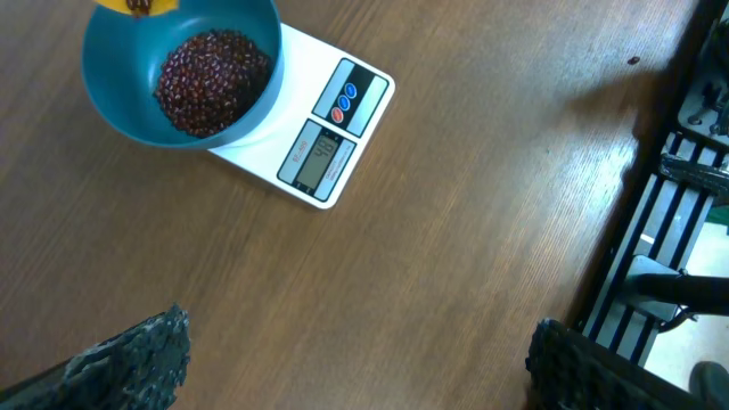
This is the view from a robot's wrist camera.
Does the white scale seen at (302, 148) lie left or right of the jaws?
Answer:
left
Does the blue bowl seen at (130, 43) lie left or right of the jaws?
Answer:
left
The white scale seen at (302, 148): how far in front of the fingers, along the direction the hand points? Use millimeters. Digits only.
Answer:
282
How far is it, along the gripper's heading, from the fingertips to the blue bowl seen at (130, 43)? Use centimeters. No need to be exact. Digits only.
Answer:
29
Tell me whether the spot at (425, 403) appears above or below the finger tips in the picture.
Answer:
below
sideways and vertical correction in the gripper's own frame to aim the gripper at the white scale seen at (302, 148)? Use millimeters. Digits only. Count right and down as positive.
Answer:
[-62, 38]
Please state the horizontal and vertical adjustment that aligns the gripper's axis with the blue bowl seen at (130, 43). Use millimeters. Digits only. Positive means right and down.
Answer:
[-215, -58]
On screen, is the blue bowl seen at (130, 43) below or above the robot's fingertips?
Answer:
above
